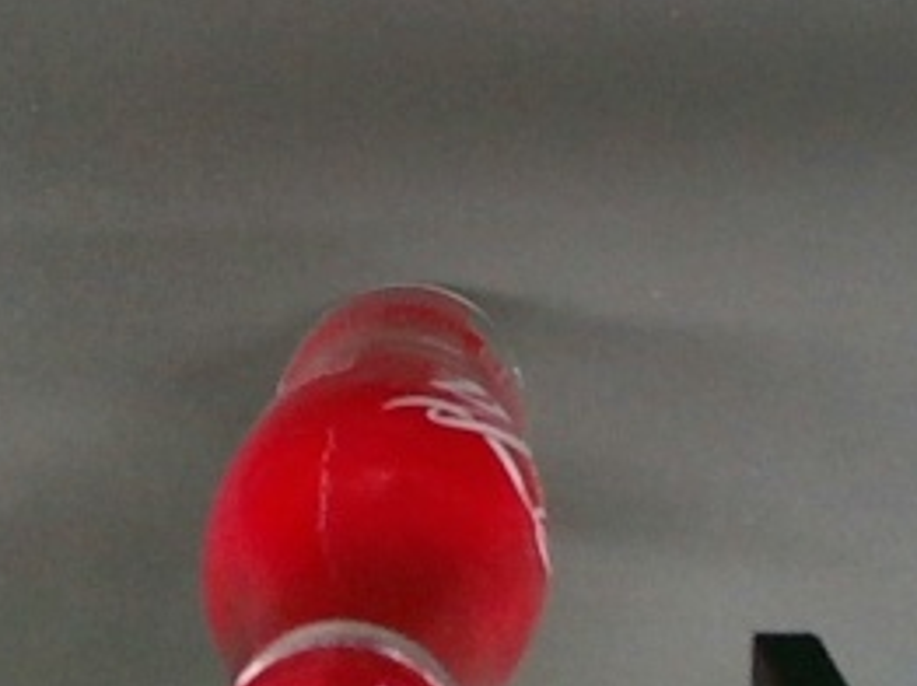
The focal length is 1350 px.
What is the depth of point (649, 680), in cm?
30.2
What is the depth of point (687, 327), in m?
0.297
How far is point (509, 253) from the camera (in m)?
0.296
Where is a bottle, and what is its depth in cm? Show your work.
Position in the image: (379, 512)
Edge pixels: (212, 621), (530, 638)
Span in pixels = sqrt((530 - 212)^2 + (638 - 621)^2) = 318 px
True span ≈ 4.1 cm
Distance from the camera = focal length * true span / span in pixels = 1350 * 4.1 / 318 = 17.4 cm
